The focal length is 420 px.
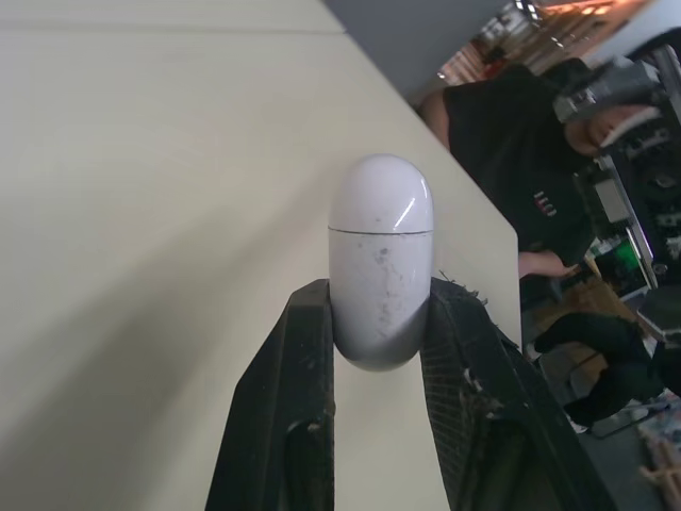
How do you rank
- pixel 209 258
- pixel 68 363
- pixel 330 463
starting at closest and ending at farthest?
1. pixel 330 463
2. pixel 68 363
3. pixel 209 258

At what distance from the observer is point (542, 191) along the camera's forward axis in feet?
3.03

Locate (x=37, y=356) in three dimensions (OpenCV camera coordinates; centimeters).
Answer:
(-9.3, 3.1, 12.6)

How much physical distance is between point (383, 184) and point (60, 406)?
11.8 cm

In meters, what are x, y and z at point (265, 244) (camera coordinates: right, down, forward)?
(-0.041, -0.006, 0.227)

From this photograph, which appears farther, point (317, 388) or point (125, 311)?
point (125, 311)

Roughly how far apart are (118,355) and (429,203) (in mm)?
121

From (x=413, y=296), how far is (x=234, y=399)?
0.04 m

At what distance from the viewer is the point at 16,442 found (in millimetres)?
111

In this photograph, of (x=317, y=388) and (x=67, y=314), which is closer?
(x=317, y=388)

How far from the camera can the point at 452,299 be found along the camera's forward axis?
0.251 feet

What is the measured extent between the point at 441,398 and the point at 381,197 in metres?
0.04

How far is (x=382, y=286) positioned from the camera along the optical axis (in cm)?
7.6

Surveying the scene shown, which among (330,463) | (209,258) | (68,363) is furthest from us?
(209,258)

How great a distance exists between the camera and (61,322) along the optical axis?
13.6 cm

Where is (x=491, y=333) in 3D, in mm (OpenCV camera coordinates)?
(25, 13, 70)

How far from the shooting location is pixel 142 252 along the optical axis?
6.78 inches

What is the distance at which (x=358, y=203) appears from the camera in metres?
0.08

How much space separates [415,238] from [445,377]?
25mm

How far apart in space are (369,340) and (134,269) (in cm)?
12.5

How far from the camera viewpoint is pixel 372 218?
0.08 m

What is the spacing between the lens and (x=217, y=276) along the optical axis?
0.19 m

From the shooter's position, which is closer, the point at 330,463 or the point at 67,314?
the point at 330,463
